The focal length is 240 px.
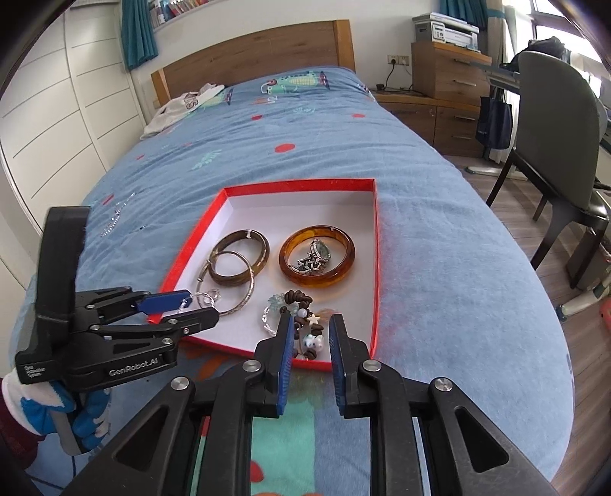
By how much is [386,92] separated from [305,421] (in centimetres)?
167.4

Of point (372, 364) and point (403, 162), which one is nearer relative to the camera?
point (372, 364)

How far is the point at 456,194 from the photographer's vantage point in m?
0.287

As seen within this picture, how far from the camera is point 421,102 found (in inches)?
44.41

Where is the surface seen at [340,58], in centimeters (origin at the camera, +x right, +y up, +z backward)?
(20.5, 140.0, -118.2)

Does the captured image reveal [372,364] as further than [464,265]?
No

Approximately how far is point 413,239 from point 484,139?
1.448 m

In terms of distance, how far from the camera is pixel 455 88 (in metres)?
0.999

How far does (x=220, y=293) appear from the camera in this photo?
0.758ft

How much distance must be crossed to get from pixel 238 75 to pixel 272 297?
180.0cm

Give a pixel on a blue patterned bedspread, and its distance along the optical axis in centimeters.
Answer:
[267,145], 48.4 centimeters

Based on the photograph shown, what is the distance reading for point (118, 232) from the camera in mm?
346

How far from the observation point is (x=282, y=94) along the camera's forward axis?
99.5 cm

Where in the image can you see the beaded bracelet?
(302, 317)

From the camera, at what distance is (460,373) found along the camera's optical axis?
0.137 metres

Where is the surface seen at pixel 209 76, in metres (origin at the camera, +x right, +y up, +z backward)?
(-0.760, 1.380, -1.238)

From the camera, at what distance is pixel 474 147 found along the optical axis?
4.203ft

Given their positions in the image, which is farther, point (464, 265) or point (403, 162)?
point (403, 162)

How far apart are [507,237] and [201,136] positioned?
34.42 inches
